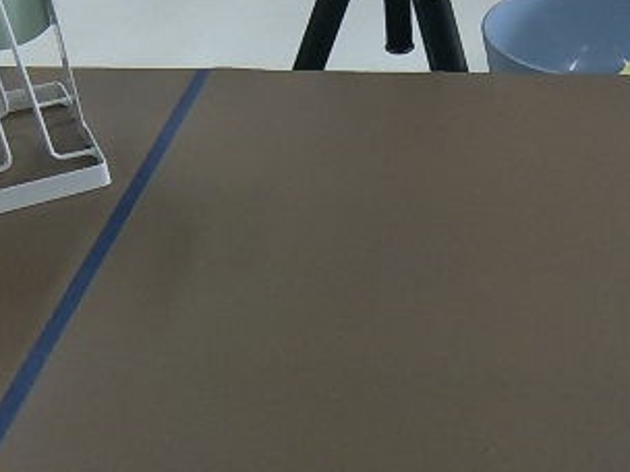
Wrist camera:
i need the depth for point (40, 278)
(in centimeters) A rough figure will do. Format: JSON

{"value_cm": 50}

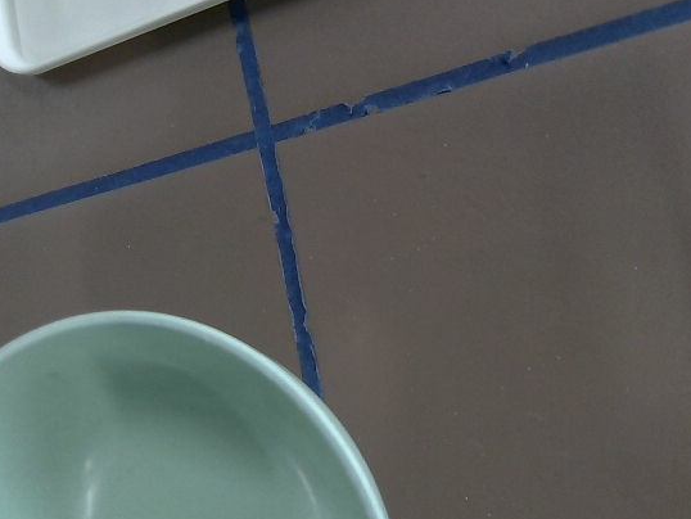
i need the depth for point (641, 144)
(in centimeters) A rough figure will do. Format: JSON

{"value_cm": 26}

